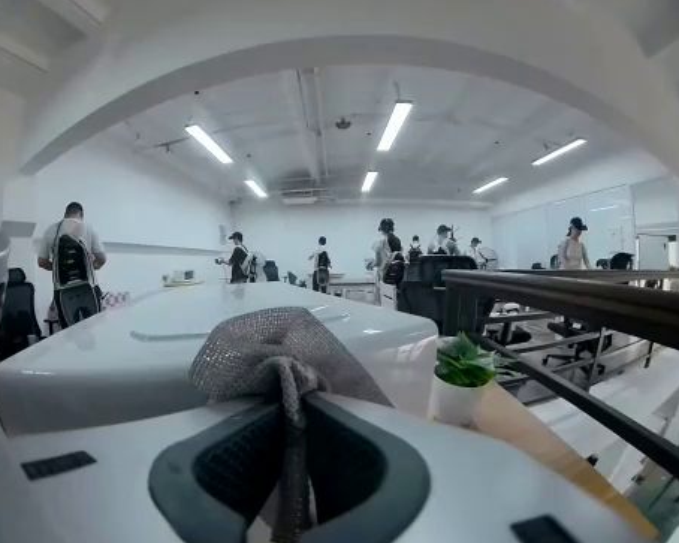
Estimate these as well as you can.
[INFO] nearer of point column 471, row 335 and point column 311, row 241: Point column 471, row 335
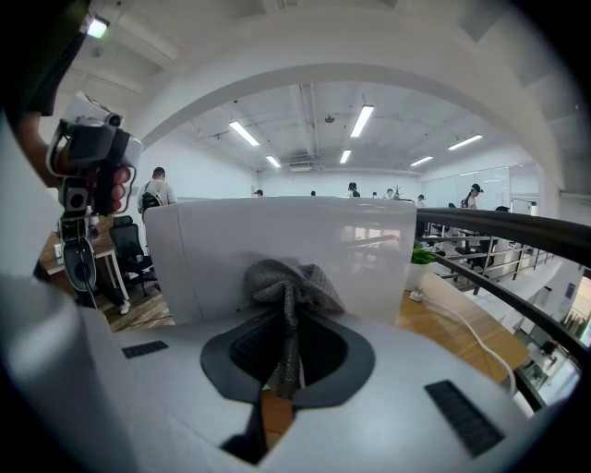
[INFO] nearer of the grey cloth located at column 284, row 281 and point column 296, row 168: The grey cloth located at column 284, row 281
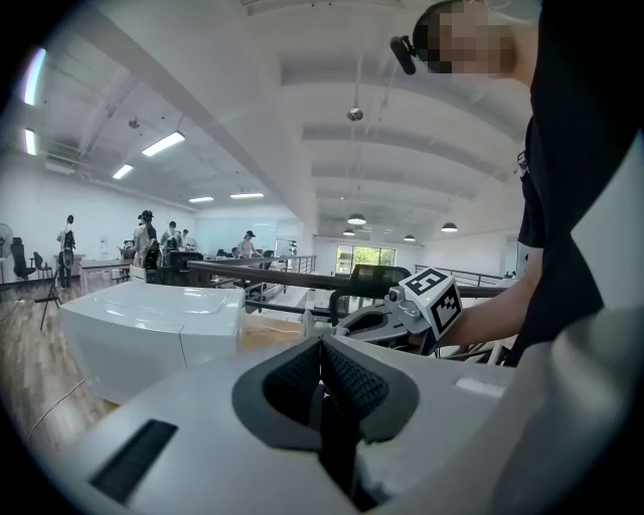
[INFO] nearer of point column 302, row 188 and point column 337, row 204: Point column 302, row 188
